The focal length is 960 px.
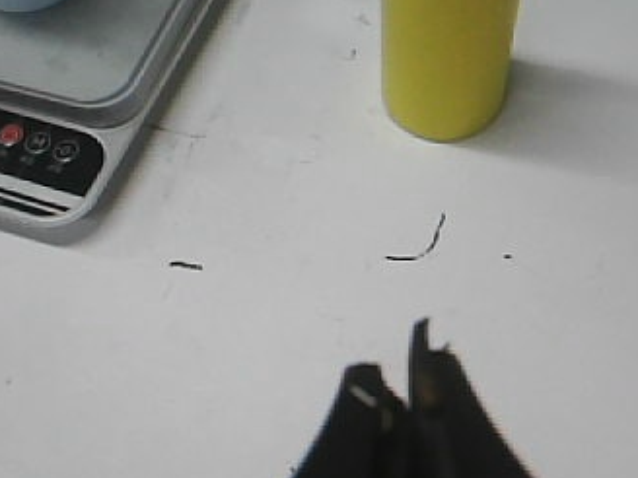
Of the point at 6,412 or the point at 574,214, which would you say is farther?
the point at 574,214

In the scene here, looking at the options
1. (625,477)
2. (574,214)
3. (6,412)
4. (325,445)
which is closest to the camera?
(325,445)

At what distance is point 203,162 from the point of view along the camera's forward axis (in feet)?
1.554

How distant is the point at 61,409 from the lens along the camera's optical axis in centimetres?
41.4

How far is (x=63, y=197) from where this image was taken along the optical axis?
0.443m

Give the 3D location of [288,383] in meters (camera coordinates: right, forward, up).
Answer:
(-0.012, 0.414, -0.061)

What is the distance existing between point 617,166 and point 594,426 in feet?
0.438

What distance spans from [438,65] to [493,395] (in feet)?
0.481

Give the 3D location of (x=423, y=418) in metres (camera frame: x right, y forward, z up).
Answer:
(0.010, 0.097, -0.018)

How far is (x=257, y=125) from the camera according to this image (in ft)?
1.585

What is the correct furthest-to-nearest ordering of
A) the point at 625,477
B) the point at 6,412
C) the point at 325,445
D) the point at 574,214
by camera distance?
1. the point at 574,214
2. the point at 6,412
3. the point at 625,477
4. the point at 325,445

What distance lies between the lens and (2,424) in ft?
1.353

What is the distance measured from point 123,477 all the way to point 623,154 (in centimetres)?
27.3

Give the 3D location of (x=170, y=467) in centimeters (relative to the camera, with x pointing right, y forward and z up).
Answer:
(-5.9, 39.9, -9.1)

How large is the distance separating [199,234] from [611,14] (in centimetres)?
25.3

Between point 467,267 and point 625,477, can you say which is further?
point 467,267

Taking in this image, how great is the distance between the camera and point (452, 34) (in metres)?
0.404

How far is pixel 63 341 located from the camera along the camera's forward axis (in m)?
0.430

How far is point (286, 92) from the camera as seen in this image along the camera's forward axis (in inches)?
19.40

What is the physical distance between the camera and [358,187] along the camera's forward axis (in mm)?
462

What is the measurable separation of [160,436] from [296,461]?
0.057m

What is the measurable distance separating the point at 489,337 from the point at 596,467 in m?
0.069

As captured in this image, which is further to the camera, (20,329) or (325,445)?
(20,329)
